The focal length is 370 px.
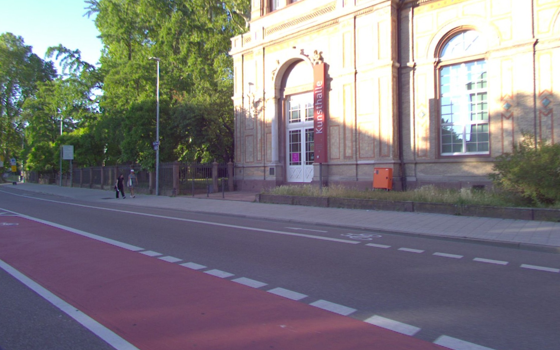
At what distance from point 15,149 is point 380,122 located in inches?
3159

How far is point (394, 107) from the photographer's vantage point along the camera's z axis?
715 inches

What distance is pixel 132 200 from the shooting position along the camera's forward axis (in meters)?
23.1

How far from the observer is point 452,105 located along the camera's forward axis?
56.7 feet

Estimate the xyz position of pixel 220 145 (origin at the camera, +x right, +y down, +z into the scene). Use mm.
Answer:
(-4145, -1986, 25928)

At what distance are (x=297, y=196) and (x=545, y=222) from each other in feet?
28.7

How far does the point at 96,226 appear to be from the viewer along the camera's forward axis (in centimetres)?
1124

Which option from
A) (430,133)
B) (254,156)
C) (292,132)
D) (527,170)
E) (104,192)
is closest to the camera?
(527,170)

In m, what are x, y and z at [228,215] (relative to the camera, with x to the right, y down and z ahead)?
(-1.85, 1.43, 13.52)

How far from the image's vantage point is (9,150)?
7320cm

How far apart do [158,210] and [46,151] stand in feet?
158

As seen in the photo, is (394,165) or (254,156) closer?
(394,165)

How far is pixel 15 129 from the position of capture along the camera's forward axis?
237 ft

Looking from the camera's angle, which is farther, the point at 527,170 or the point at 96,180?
the point at 96,180

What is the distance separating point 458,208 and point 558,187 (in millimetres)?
2650

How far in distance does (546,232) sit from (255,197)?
1411cm

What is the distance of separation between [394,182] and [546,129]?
20.8 feet

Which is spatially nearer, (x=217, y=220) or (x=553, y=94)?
(x=217, y=220)

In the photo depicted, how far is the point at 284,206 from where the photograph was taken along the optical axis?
15871 mm

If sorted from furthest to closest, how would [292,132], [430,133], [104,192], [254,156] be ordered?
[104,192], [254,156], [292,132], [430,133]

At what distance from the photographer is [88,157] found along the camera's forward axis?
42.9 meters

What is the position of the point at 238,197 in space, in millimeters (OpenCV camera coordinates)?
(-2375, 1238, 21539)

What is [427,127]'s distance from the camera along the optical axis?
17.7 meters
